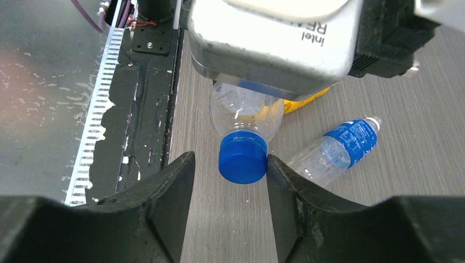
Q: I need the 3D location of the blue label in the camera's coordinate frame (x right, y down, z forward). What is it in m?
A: (0.193, 0.003, 0.377)
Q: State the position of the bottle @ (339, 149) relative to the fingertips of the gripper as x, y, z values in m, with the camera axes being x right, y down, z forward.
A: (0.167, 0.010, 0.216)
